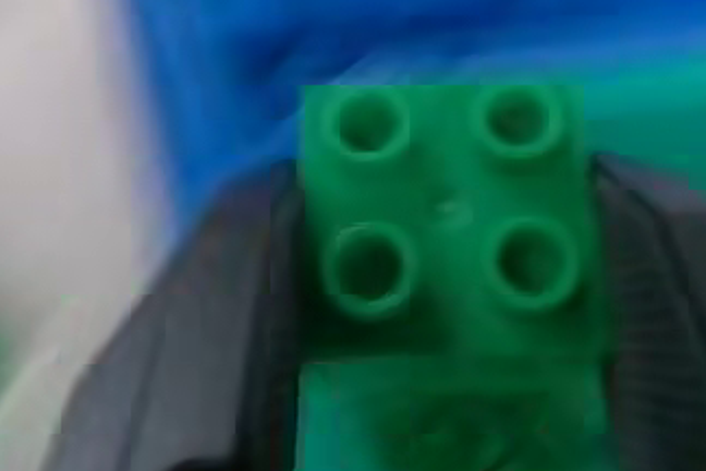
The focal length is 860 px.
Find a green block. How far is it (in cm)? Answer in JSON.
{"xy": [445, 190], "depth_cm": 8.7}
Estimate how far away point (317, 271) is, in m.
0.08
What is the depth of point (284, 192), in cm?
8.1
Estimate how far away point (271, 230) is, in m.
0.07
